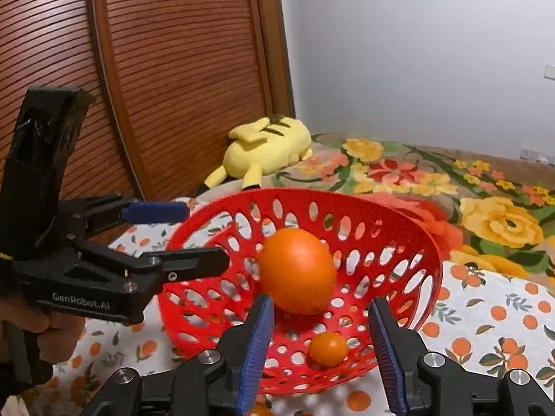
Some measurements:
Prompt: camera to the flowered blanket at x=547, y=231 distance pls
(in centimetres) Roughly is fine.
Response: About 76cm.

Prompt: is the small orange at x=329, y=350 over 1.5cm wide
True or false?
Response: True.

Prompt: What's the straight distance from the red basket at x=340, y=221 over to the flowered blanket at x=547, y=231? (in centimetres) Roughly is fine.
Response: About 84cm.

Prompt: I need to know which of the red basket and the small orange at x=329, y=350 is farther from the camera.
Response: The red basket.

